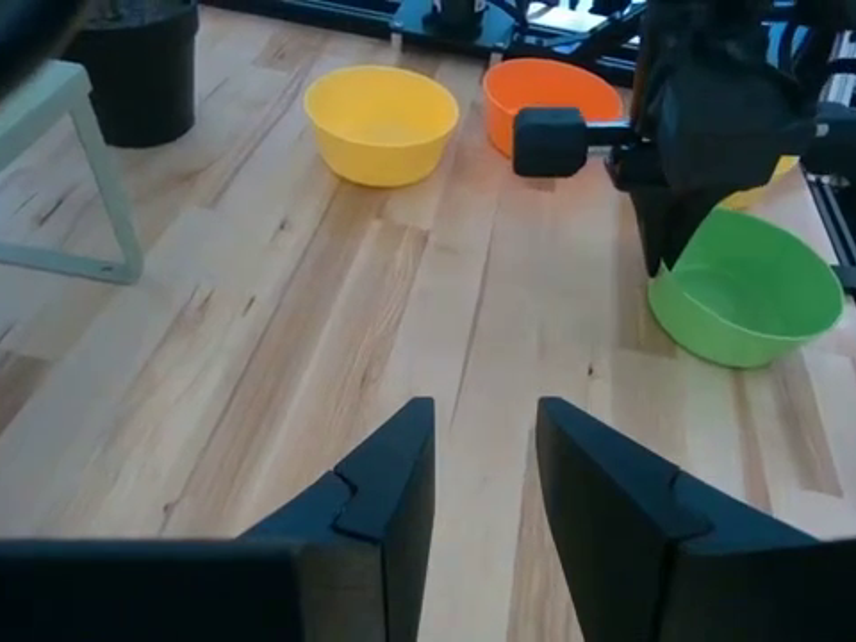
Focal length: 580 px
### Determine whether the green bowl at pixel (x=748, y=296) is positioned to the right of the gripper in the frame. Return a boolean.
True

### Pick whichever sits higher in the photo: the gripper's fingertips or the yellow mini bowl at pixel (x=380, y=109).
The yellow mini bowl at pixel (x=380, y=109)

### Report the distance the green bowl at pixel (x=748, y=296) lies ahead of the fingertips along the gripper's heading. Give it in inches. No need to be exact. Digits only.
12

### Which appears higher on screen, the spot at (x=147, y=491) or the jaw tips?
The jaw tips

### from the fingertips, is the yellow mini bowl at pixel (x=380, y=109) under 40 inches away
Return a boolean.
True

